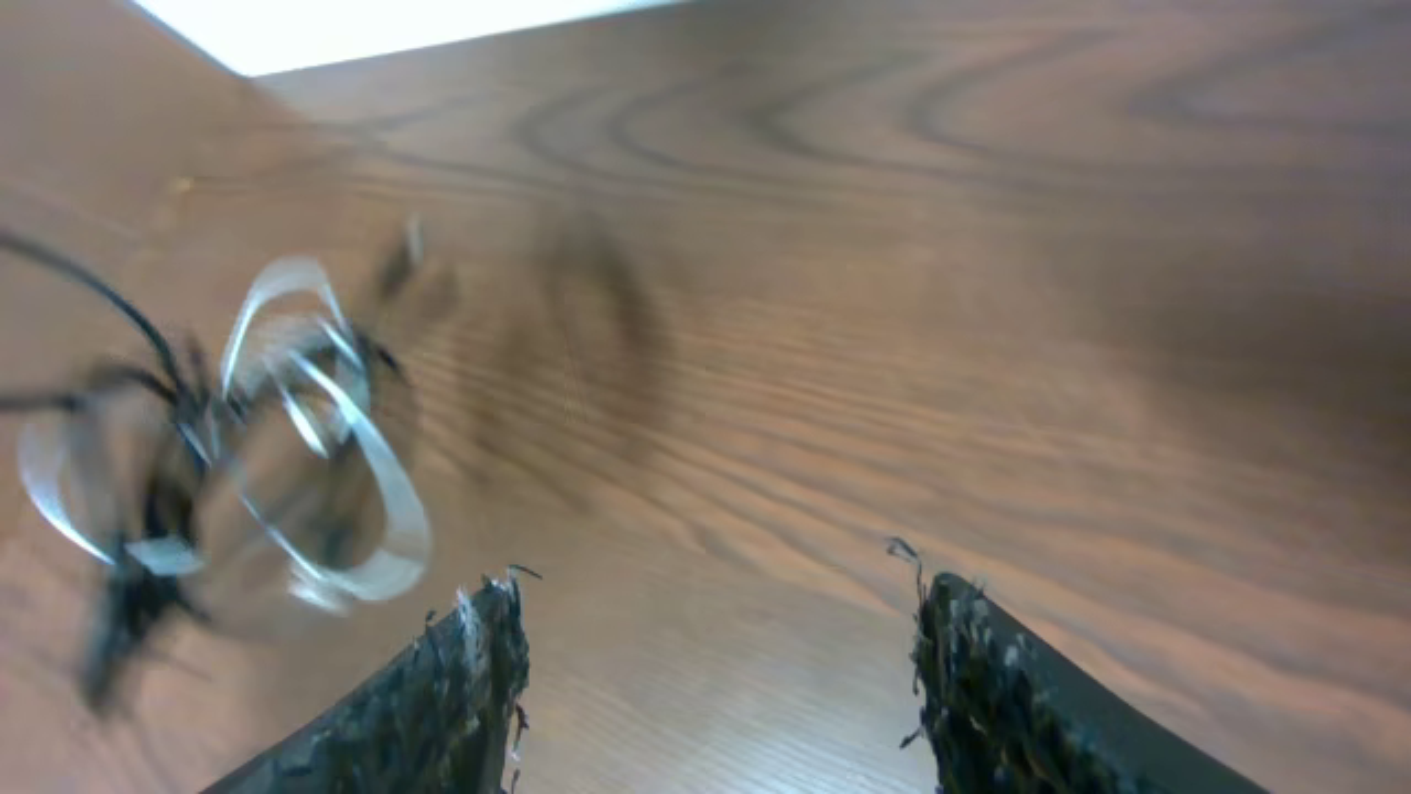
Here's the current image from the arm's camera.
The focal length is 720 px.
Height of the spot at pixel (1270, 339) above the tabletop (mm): 0
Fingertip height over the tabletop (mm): 220
